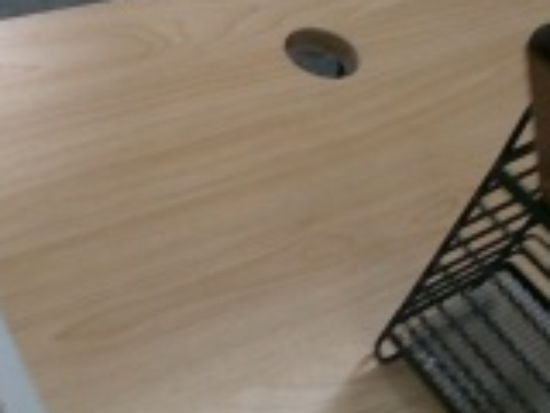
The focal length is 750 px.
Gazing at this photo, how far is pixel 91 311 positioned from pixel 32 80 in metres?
0.155

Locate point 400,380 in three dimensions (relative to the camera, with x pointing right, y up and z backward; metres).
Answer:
(0.055, -0.078, -0.336)

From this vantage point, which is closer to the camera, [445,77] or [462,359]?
[462,359]

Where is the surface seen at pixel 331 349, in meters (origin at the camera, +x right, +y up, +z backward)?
(0.025, -0.064, -0.338)

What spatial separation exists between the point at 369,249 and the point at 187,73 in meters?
0.153

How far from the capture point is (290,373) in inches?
12.79

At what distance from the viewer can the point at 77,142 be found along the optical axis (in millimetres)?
385

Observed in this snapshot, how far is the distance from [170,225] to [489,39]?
29.4 centimetres

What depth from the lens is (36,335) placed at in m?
0.306

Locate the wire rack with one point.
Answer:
(527, 373)

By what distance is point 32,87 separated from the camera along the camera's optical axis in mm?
405

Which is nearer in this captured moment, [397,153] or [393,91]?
[397,153]

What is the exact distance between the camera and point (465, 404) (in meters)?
0.328

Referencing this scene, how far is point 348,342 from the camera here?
1.124ft

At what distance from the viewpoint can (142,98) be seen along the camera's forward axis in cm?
42.0

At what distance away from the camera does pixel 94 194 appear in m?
0.365

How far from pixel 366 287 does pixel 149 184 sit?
0.120 metres

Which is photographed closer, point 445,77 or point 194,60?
point 194,60
